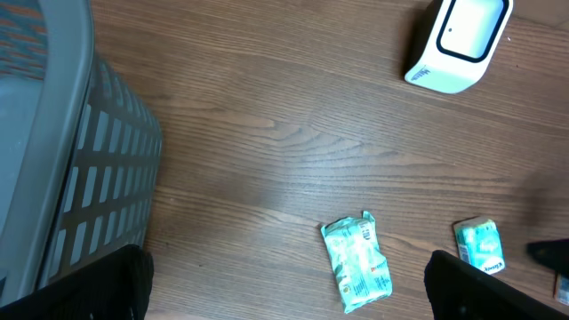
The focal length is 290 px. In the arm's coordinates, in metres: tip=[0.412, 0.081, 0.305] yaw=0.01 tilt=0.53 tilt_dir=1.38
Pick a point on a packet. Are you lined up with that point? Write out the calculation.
Packet: pixel (358, 261)
Going straight down, the gripper lands at: (259, 197)
Error right in the picture ≈ 0.133 m
Error up in the picture ≈ -0.083 m
Picture right, in the arm's axes = (cos(yaw), sin(yaw)) = (cos(0.01), sin(0.01)) = (1.000, 0.010)
Picture up, in the arm's axes = (-sin(yaw), cos(yaw)) = (-0.010, 1.000)
Move = error right × picture right + error up × picture up = 0.133 × (1.000, 0.010) + (-0.083) × (-0.010, 1.000) = (0.134, -0.082) m
New position = tip + move = (0.412, 0.081) + (0.134, -0.082) = (0.546, -0.001) m
Length of the move = √(0.134² + (-0.082)²) = 0.157 m
Lined up (within 0.02 m)? 0.157 ≥ 0.02, so no
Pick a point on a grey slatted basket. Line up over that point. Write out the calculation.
Grey slatted basket: pixel (77, 195)
Going straight down, the gripper lands at: (259, 197)
Error right in the picture ≈ -0.114 m
Error up in the picture ≈ 0.017 m
Picture right, in the arm's axes = (cos(yaw), sin(yaw)) = (cos(0.01), sin(0.01)) = (1.000, 0.010)
Picture up, in the arm's axes = (-sin(yaw), cos(yaw)) = (-0.010, 1.000)
Move = error right × picture right + error up × picture up = -0.114 × (1.000, 0.010) + 0.017 × (-0.010, 1.000) = (-0.114, 0.016) m
New position = tip + move = (0.412, 0.081) + (-0.114, 0.016) = (0.298, 0.097) m
Length of the move = √((-0.114)² + 0.016²) = 0.115 m
Already lined up (within 0.02 m)? 0.115 ≥ 0.02, so no
